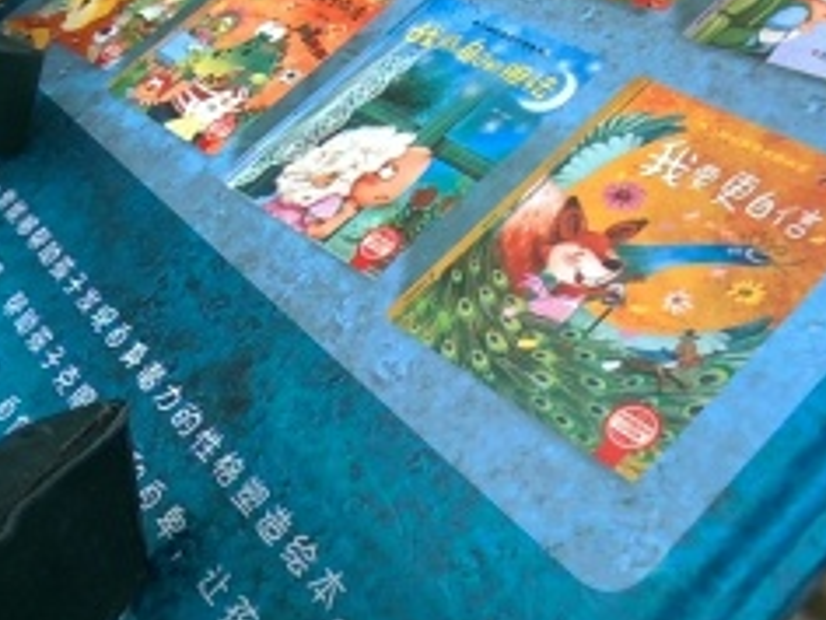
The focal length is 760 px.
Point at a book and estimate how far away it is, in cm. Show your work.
Pixel: (376, 159)
Edge pixels: (295, 227), (523, 25)
Size in pixels = sqrt((523 - 295)^2 + (227 - 25)^2) = 305 px
Real size: about 5.1 cm
Depth = focal length * real size / size in pixels = 760 * 5.1 / 305 = 12.7 cm
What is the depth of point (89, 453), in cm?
7.3
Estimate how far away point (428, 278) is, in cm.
10.7
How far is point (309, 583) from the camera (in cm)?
9.0
